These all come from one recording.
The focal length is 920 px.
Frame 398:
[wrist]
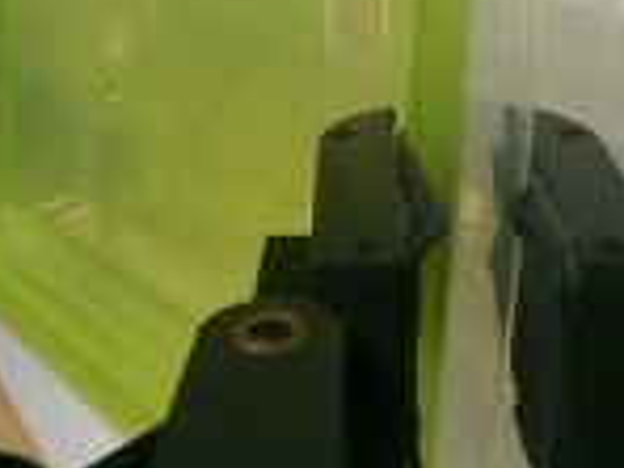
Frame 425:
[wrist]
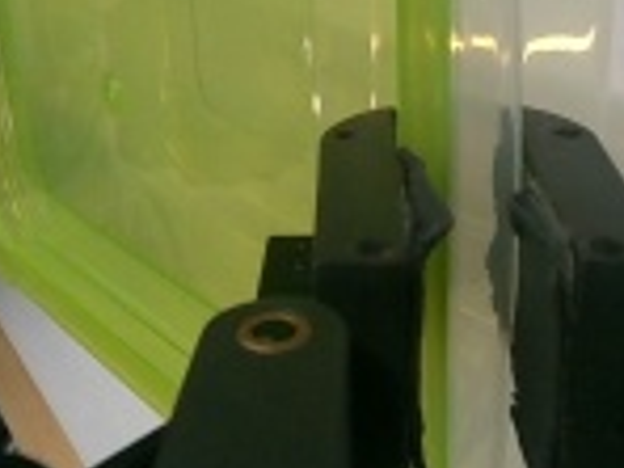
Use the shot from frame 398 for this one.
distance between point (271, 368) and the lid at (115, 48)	0.130 metres.
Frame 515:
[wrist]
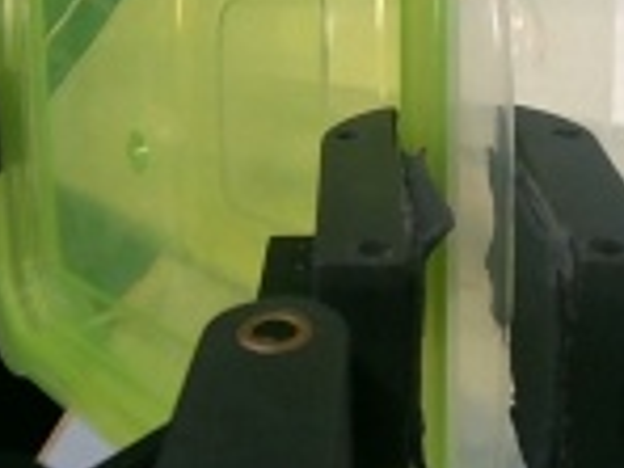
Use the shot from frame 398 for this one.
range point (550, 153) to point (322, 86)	0.059 metres.
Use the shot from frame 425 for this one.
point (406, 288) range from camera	0.076 metres.
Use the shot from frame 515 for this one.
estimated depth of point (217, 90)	0.178 metres.
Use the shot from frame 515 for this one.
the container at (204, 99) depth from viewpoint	0.182 metres.
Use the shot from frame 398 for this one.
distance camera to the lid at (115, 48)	0.182 metres.
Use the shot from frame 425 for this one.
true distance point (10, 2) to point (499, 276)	0.164 metres.
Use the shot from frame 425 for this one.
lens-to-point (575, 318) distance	0.075 metres.
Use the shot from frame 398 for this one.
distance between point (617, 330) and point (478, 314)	0.024 metres.
